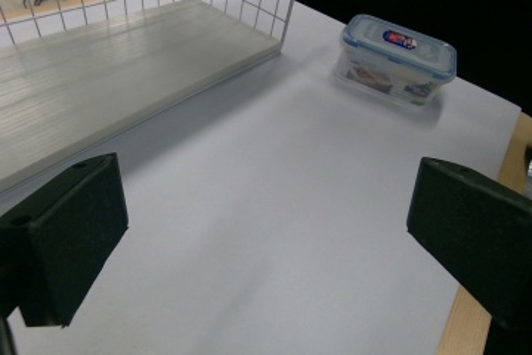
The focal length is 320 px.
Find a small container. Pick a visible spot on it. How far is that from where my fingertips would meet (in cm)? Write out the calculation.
Where the fingertips would meet: pixel (274, 183), depth ~ 11.2 cm
Small container: pixel (396, 59), depth ~ 33.9 cm
Forward = object depth - fingertip depth = 33.9 - 11.2 = 22.7 cm
Right of the fingertips ~ 15.1 cm
Down from the fingertips ~ -12.7 cm
Total distance = sqrt(forward**2 + right**2 + down**2) = sqrt(22.7**2 + 15.1**2 + (-12.7)**2) = 30.1 cm
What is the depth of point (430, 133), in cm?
34.4
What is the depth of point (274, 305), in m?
0.194
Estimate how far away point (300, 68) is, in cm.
38.7
